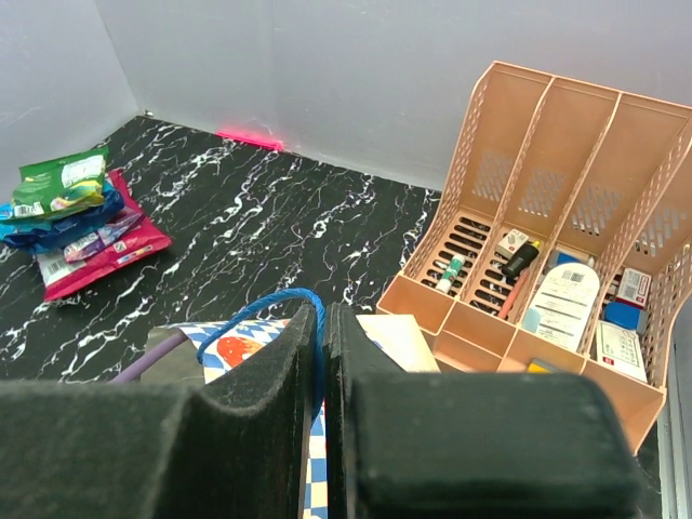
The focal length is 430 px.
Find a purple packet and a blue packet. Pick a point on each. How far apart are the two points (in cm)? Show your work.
Purple packet: at (97, 240), depth ≈ 64.8 cm
Blue packet: at (37, 237), depth ≈ 60.4 cm
Difference across the image ≈ 6.2 cm
Depth difference = 64.8 - 60.4 = 4.4 cm
Straight-line distance = √(difference across the image² + depth difference²) = √(6.2² + 4.4²) = 7.6 cm
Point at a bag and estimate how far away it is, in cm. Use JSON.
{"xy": [58, 188], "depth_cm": 61.8}
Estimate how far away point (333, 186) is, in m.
0.821
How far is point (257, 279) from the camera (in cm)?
67.1
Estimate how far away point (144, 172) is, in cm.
85.3
